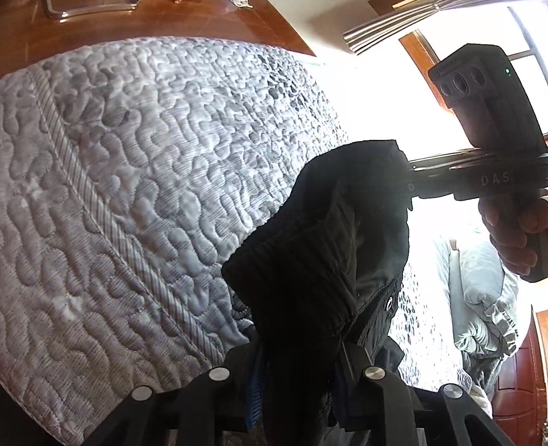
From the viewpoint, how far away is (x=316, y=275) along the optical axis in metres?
0.091

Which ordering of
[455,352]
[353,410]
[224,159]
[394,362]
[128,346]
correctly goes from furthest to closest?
[455,352]
[394,362]
[224,159]
[128,346]
[353,410]

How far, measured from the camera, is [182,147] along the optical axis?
231mm

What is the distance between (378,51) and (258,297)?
2.128 metres

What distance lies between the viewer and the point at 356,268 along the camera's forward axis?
11.4 cm

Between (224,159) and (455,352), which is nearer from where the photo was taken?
(224,159)

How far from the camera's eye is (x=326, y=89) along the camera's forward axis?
2.167 ft

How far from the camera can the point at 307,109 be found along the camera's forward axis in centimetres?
49.3

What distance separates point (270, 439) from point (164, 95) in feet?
0.991

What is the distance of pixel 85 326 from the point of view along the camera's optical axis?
12.9 cm

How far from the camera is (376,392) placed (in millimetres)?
62

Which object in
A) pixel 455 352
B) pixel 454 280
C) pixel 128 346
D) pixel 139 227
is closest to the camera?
pixel 128 346

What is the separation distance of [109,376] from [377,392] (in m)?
0.163

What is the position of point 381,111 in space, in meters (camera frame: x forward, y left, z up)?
(1.132, -0.512, 0.567)

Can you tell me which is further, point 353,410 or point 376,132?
point 376,132

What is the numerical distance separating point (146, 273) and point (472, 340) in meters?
1.441

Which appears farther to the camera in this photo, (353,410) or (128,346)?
(128,346)

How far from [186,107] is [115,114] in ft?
0.278

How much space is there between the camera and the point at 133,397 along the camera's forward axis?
0.058 m

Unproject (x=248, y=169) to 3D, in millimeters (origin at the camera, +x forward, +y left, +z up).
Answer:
(291, 30, 60)

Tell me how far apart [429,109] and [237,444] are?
2.139 m

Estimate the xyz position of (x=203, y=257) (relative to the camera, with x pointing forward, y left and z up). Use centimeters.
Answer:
(21.2, 5.9, -2.8)

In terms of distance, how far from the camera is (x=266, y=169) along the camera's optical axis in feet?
1.043
